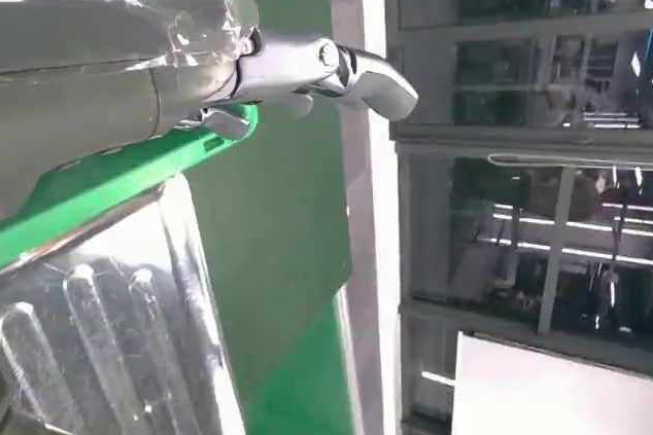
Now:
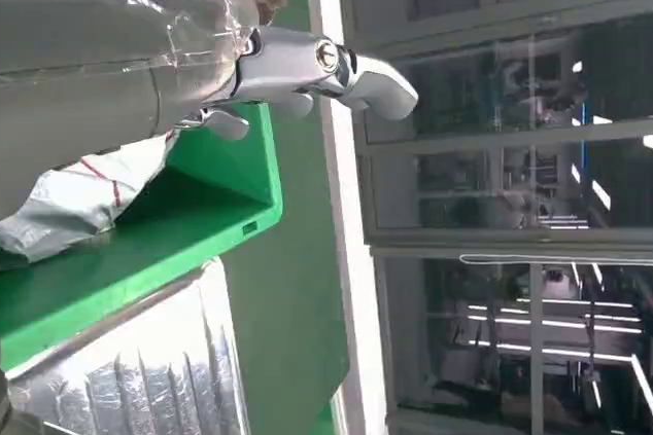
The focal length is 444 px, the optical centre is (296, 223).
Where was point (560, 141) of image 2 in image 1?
[624, 28]
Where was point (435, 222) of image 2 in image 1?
[468, 118]
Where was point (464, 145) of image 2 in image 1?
[509, 29]
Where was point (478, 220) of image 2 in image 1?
[515, 117]
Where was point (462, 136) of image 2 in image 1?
[509, 18]
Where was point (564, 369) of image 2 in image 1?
[584, 269]
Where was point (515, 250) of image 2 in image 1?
[550, 151]
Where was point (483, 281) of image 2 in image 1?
[513, 180]
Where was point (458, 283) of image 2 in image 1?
[486, 181]
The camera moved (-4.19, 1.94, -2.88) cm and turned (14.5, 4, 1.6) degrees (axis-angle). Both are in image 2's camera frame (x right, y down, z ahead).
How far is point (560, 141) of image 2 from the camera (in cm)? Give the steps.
In image 1: (624, 28)
Lens distortion: small
Corrected for the turn = (624, 28) rotated by (-14.5, -4, -1.6) degrees = (554, 149)
Disparity in y = 149 - 141 = 8 px, too small to triangulate
Estimated depth: about 160.1 cm
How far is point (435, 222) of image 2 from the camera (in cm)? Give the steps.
In image 1: (468, 118)
Lens distortion: small
Corrected for the turn = (468, 118) rotated by (-14.5, -4, -1.6) degrees = (428, 229)
Disparity in x = 428 - 435 = -7 px, too small to triangulate
Estimated depth: about 184.5 cm
